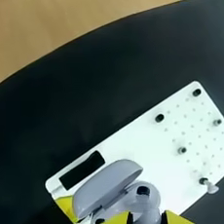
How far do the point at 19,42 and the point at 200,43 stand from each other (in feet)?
3.989

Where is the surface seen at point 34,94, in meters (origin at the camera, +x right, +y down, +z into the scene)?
(-0.130, -0.031, 0.327)

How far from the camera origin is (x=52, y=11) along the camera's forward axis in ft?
4.245

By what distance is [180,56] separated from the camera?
35.1 cm

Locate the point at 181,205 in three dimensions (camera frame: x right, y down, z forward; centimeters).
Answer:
(10.2, 14.1, 27.7)

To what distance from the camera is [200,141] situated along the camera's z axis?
0.995 feet

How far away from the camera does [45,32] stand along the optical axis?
1244mm

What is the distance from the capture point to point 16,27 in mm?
1258

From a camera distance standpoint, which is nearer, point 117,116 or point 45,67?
point 117,116

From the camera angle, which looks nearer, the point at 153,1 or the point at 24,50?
the point at 24,50

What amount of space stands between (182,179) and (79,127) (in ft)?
0.577

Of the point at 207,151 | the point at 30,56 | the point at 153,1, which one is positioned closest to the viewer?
the point at 207,151

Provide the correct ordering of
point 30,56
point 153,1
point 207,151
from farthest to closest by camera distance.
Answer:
1. point 153,1
2. point 30,56
3. point 207,151

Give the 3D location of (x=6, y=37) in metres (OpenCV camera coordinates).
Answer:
(-0.752, -0.529, 1.238)

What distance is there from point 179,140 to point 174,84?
98 mm

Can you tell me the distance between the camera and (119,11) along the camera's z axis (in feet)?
4.257

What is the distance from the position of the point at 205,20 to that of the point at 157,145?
0.292m

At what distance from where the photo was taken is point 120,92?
0.329m

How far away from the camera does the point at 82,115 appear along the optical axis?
318mm

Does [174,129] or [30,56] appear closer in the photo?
[174,129]

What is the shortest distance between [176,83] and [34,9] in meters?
1.385

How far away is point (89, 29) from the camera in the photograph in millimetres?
1250

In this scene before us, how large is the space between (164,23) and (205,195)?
32.4 cm
